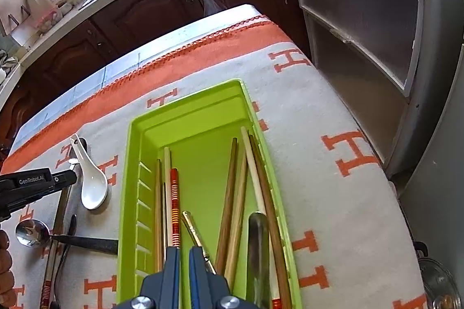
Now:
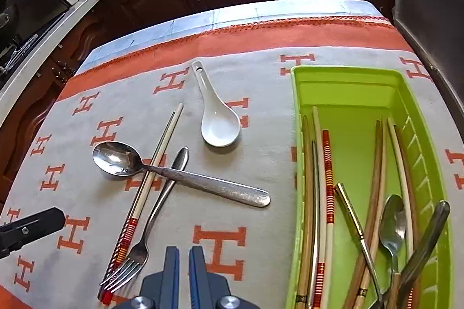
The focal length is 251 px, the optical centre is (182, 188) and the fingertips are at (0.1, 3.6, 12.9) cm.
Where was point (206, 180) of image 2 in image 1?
[87, 240]
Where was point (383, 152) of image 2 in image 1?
[236, 170]
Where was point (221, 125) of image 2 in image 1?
[95, 188]
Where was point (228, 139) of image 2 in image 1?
[99, 200]
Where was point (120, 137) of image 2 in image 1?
[35, 213]
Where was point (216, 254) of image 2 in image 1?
[99, 300]
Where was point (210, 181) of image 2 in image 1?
[89, 241]
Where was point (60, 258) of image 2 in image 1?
out of view
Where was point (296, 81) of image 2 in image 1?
[135, 132]
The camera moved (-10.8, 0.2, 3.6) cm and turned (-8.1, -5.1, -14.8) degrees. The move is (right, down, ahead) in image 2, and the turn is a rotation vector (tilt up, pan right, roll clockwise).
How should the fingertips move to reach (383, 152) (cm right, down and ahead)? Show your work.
Same point in image 1: (236, 170)
Lens distortion: too large to triangulate
Estimated depth ≈ 16.7 cm
Right of the camera ≈ 17.7 cm
Down from the camera ≈ -3.2 cm
Offset = (right, down, depth) - fingertips = (17.7, -3.2, 16.7) - (0.1, 3.6, 12.9) = (17.6, -6.8, 3.8) cm
Between the fingers? no
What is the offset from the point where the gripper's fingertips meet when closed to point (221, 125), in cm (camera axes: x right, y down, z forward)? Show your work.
Same point in image 1: (95, 188)
Lens distortion: small
Without the rotation = (95, 188) rotated by (8.1, 5.1, 14.8) degrees = (125, 134)
Disparity in x = 125 - 221 = -96 px
Pixels from centre = 125 - 182 = -57 px
Depth = (focal length * move right - pixels from centre * move ahead) / disparity = (251 * (-10.8) - (-57) * 3.6) / (-96) = (-2710.8 - (-205.2)) / (-96) = -2505.6 / (-96) = 26.1 cm
Right of the camera ≈ 4.2 cm
Down from the camera ≈ -6.8 cm
Offset = (right, down, depth) - fingertips = (4.2, -6.8, 26.1) - (0.1, 3.6, 12.9) = (4.1, -10.4, 13.2) cm
Between the fingers? no
